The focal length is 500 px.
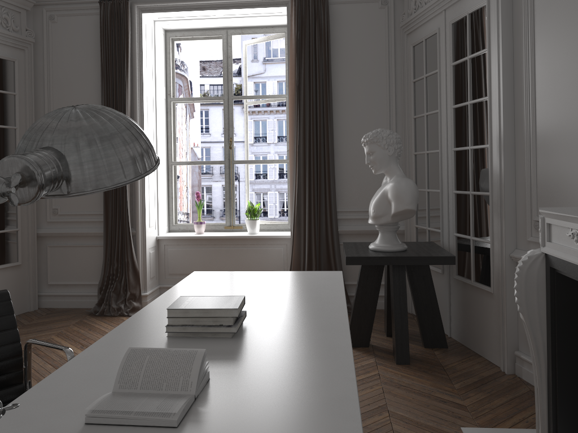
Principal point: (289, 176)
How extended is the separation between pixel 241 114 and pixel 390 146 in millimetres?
5182

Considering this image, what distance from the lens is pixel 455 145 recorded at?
3.90m

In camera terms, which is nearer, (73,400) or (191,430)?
(191,430)

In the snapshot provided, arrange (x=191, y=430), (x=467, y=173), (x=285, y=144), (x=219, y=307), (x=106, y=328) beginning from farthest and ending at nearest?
(x=285, y=144) → (x=106, y=328) → (x=467, y=173) → (x=219, y=307) → (x=191, y=430)

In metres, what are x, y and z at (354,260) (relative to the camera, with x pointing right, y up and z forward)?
(0.46, -0.59, 3.48)

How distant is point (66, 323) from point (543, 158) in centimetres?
416

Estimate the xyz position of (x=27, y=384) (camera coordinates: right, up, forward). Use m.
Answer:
(-0.97, -0.77, 1.84)

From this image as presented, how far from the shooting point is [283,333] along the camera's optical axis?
71.5 inches

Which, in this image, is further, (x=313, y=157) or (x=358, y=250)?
(x=313, y=157)

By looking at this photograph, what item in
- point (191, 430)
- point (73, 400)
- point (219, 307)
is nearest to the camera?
point (191, 430)

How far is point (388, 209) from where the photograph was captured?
3613 mm

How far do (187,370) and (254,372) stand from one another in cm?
23

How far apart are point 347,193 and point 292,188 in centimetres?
56

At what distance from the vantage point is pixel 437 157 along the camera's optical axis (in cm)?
418

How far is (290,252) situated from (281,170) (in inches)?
132

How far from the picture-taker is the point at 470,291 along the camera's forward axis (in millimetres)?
3712

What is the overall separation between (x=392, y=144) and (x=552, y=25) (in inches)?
50.7

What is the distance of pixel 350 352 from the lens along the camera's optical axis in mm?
1610

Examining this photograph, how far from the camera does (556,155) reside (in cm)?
289

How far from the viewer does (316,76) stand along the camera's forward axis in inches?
192

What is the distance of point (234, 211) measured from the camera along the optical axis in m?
5.68

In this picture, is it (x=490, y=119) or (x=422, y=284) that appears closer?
(x=490, y=119)

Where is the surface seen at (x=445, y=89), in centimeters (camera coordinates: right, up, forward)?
(125, 70, 401)
